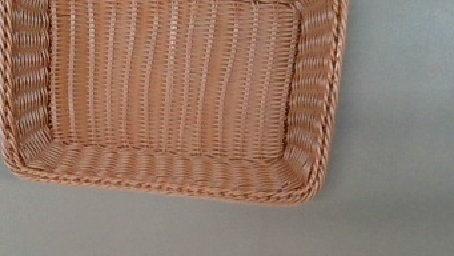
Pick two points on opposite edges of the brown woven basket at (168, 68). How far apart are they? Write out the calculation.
Real size: about 34.5 cm
Edges: (0, 53), (337, 86)
Apparent size = sqrt((337 - 0)^2 + (86 - 53)^2) = 339 px
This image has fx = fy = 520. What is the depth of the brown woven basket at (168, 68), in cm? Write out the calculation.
Distance from the camera = focal length * real size / apparent size = 520 * 34.5 / 339 = 52.9 cm
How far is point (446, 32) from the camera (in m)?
0.559
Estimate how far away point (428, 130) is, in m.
0.586
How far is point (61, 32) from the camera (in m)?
0.573
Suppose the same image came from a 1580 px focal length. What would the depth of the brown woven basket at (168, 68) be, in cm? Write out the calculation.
Distance from the camera = focal length * real size / apparent size = 1580 * 34.5 / 339 = 160.8 cm
